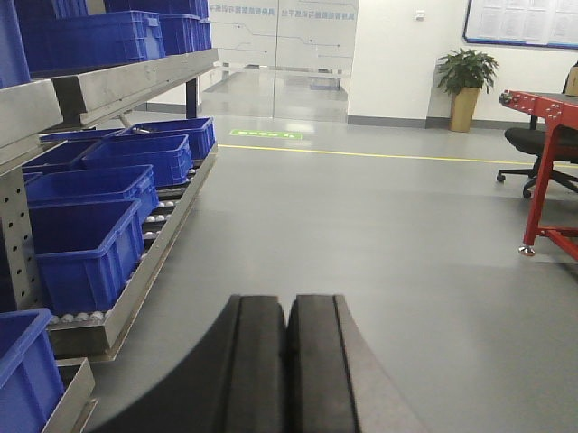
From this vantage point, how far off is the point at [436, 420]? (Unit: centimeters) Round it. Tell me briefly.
The z-distance from the camera to the point at [436, 420] is 129 centimeters.

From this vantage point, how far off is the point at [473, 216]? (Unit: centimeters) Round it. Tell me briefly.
The z-distance from the camera to the point at [473, 216] is 281 centimeters.

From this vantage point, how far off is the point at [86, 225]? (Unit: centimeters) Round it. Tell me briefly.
The z-distance from the camera to the point at [86, 225] is 138 centimeters.

